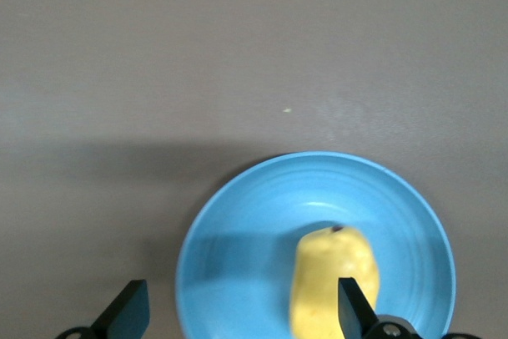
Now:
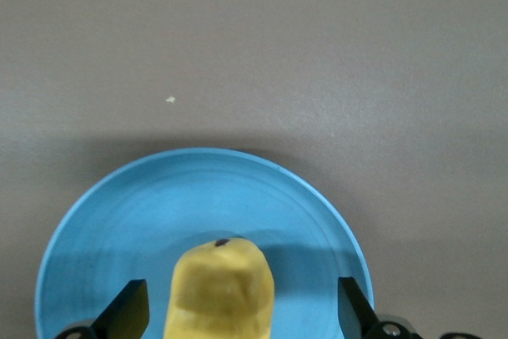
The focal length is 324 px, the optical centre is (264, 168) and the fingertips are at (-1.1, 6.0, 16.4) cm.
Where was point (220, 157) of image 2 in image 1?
[333, 159]
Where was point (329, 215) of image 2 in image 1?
[419, 210]
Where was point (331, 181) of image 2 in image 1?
[416, 182]
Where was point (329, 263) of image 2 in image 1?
[413, 250]
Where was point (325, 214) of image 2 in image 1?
[416, 209]
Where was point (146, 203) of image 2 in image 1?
[268, 195]
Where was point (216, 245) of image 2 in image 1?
[333, 231]
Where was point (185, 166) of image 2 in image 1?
[302, 166]
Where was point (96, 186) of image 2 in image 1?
[234, 180]
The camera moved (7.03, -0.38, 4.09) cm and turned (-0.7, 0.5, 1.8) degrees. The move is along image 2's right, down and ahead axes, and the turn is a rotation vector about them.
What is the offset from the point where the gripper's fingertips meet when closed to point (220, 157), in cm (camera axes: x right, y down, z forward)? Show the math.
Same point in image 1: (333, 159)
Lens distortion: small
Corrected for the turn = (333, 159) rotated by (0.7, -0.5, -1.8) degrees = (330, 153)
Parallax in x = 330 − 220 = 110 px
Pixels from centre = 330 − 264 = 66 px
Depth = (focal length × move right − pixels from centre × move ahead) / parallax = (324 × 7.03 − 66 × 4.09) / 110 = (2277.72 − 269.94) / 110 = 2007.78 / 110 = 18.3 cm
Right of the camera = (x − centre x) × depth / focal length = (220 − 264) × 18.3 / 324 = -2.5 cm
Down from the camera = (y − centre y) × depth / focal length = (157 − 168) × 18.3 / 324 = -0.6 cm
From the fingertips = (right, down, depth) − fingertips = (-2.5, -0.6, 18.3) − (-1.1, 6.0, 16.4) = (-1.4, -6.6, 1.9) cm
If I closed now, would that point be between the fingertips? no
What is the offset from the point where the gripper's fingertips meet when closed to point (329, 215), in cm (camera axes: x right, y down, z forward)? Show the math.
Same point in image 1: (419, 210)
Lens distortion: small
Corrected for the turn = (419, 210) rotated by (0.7, -0.5, -1.8) degrees = (416, 201)
Parallax in x = 416 − 329 = 87 px
Pixels from centre = 416 − 264 = 152 px
Depth = (focal length × move right − pixels from centre × move ahead) / parallax = (324 × 7.03 − 152 × 4.09) / 87 = (2277.72 − 621.68) / 87 = 1656.04 / 87 = 19.0 cm
Right of the camera = (x − centre x) × depth / focal length = (329 − 264) × 19.0 / 324 = 3.8 cm
Down from the camera = (y − centre y) × depth / focal length = (215 − 168) × 19.0 / 324 = 2.8 cm
From the fingertips = (right, down, depth) − fingertips = (3.8, 2.8, 19.0) − (-1.1, 6.0, 16.4) = (4.9, -3.2, 2.6) cm
If I closed now, would that point be between the fingertips? no
